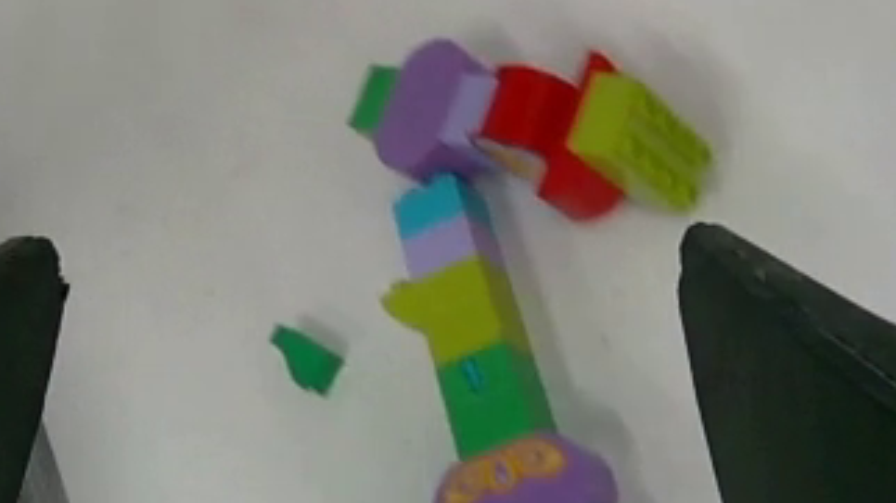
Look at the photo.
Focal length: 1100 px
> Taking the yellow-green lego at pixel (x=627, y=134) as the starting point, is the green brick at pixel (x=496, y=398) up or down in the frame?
Down
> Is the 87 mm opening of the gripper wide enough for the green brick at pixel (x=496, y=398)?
Yes
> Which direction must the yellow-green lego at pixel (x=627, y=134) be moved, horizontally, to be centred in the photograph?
Left
